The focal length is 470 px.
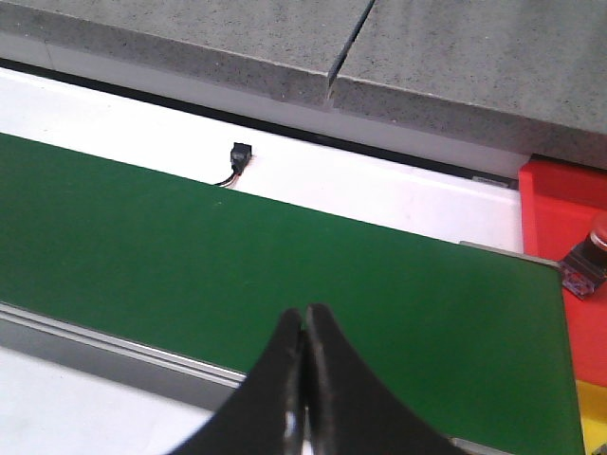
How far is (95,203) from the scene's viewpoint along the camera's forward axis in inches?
14.38

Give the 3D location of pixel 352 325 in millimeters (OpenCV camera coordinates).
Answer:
(34, 72, 308)

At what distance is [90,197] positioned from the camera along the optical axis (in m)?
0.370

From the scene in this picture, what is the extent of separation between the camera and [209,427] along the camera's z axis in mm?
67

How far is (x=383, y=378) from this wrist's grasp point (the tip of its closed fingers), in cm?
18.7

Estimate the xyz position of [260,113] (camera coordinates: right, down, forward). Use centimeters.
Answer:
(-4.8, -12.1, 55.0)

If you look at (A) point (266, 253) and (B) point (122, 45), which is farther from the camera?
(B) point (122, 45)

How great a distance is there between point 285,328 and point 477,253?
0.292m

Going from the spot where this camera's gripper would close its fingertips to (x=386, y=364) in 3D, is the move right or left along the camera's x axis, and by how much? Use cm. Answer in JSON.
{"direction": "right", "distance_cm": 5.0}

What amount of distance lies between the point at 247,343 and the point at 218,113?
350mm

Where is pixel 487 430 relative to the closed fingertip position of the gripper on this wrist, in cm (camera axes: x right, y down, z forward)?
(10.3, 9.0, 15.1)

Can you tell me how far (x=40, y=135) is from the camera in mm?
526

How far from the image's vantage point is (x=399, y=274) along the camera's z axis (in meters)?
0.339

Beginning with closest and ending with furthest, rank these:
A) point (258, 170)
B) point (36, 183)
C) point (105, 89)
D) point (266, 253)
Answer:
point (266, 253) < point (36, 183) < point (258, 170) < point (105, 89)

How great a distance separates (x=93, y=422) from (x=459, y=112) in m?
0.411

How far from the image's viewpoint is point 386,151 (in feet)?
1.767

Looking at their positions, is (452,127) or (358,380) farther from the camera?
(452,127)

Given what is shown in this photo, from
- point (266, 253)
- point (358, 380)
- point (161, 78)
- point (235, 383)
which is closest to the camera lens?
point (358, 380)

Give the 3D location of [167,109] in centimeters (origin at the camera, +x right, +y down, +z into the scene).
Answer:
(-16.4, -13.2, 57.7)

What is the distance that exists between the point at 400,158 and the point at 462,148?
6.8 cm

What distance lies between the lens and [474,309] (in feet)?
1.061

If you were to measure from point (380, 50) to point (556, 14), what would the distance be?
290mm

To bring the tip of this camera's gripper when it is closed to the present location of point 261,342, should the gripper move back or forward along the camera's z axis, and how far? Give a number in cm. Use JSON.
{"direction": "forward", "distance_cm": 17.8}

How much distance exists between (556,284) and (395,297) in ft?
0.402

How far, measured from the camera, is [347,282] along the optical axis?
332 mm

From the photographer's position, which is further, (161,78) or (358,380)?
(161,78)

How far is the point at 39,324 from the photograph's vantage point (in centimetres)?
30.4
